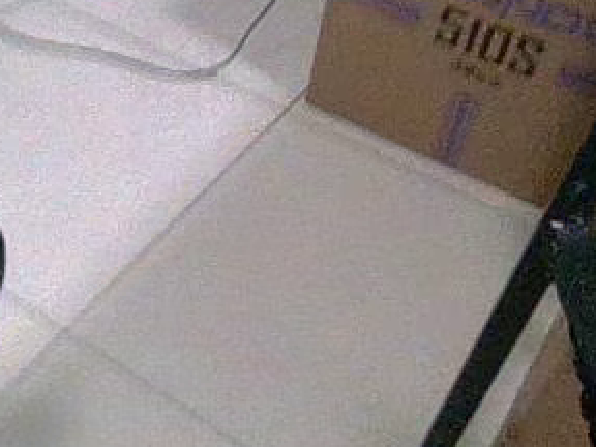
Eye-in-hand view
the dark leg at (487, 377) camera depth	68.0cm
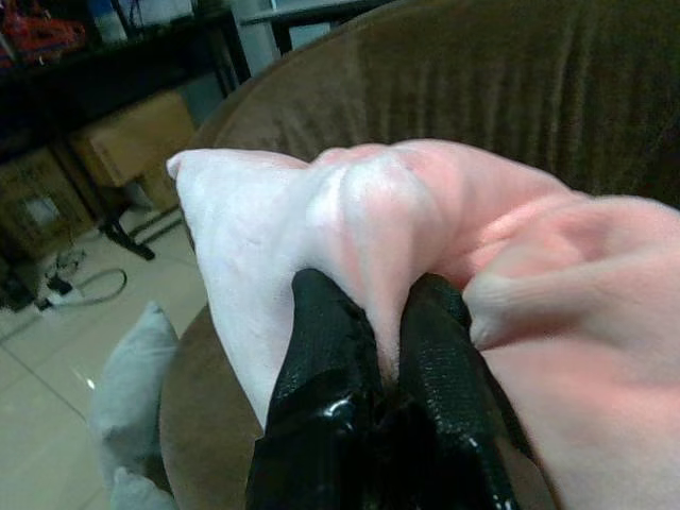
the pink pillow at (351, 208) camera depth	8.3cm
